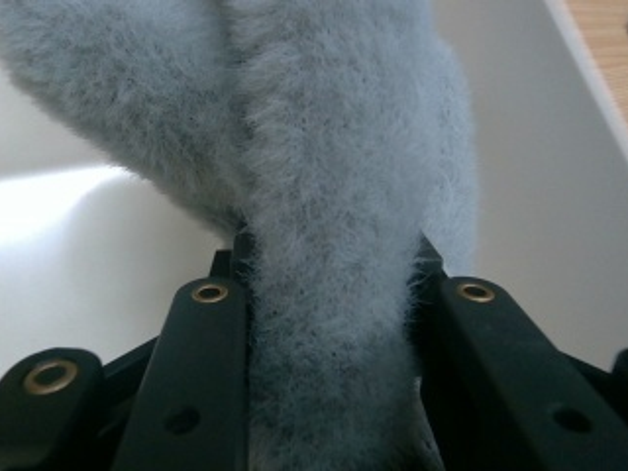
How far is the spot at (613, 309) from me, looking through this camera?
About 32.5 cm

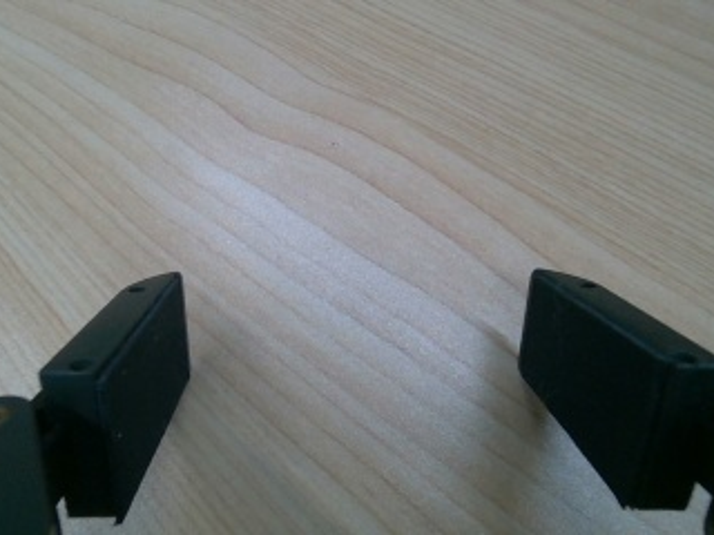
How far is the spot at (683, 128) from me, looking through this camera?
About 15.0 cm

